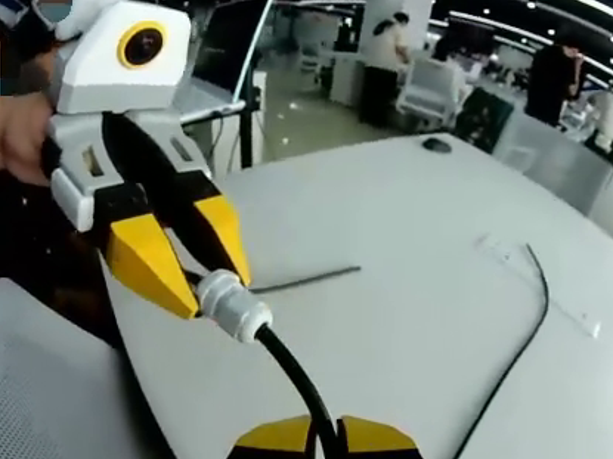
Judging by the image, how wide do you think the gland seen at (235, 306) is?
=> roughly 0.8 in
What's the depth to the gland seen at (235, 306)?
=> roughly 4.8 in
